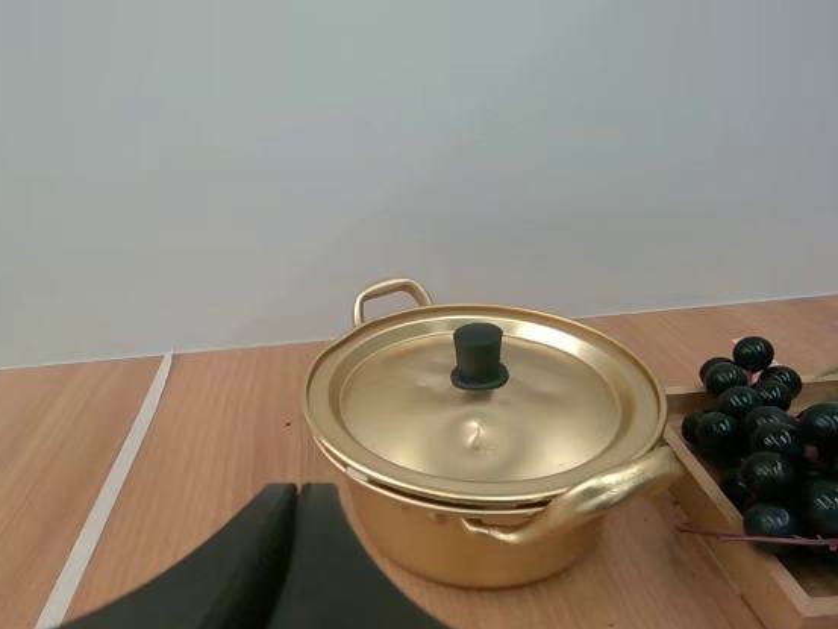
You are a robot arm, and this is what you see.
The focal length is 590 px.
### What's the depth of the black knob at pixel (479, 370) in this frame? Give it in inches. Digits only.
10.8

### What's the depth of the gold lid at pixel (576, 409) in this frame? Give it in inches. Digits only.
10.4

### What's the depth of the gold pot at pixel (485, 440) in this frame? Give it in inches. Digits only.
9.8

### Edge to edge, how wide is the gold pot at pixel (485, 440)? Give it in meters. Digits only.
0.159

